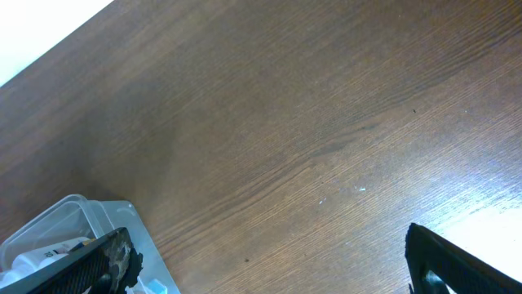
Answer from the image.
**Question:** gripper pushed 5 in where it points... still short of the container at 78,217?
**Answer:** yes

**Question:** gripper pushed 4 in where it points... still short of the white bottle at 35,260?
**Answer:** yes

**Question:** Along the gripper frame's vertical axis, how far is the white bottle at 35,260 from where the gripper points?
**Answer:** down 18.5 cm

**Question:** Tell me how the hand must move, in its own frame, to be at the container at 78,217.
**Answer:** left 23.0 cm, down 15.0 cm, forward 19.2 cm

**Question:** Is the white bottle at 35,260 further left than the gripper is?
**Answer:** yes

